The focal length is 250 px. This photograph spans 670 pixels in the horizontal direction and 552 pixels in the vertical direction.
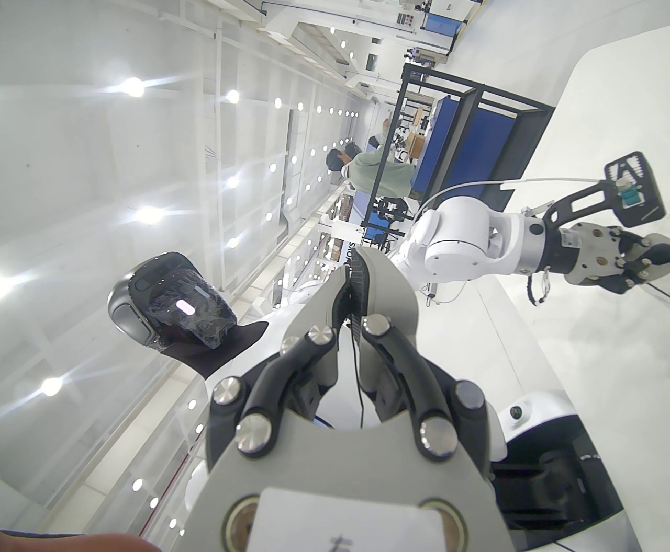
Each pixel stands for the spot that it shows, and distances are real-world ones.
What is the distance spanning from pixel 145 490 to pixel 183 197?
4583mm

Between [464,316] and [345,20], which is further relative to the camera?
[345,20]

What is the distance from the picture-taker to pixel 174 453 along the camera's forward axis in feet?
13.040

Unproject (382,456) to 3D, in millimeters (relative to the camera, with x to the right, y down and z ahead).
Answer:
(10, 44, 56)

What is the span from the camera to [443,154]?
5.181 feet

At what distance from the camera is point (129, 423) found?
3.548 metres

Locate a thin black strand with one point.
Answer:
(358, 376)

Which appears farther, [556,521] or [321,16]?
[321,16]

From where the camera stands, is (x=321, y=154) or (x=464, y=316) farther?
(x=321, y=154)

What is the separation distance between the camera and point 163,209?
11.658ft

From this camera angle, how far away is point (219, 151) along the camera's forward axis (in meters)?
4.149

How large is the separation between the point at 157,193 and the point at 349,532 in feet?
14.347

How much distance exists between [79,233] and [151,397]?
2.735 metres

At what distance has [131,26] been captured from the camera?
2.547 m

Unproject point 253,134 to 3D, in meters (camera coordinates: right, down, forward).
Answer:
(-1.675, -2.624, 4.868)

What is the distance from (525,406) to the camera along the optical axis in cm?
78.2

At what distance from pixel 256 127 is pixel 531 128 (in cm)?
493.3

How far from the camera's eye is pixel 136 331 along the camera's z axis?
1.569 ft
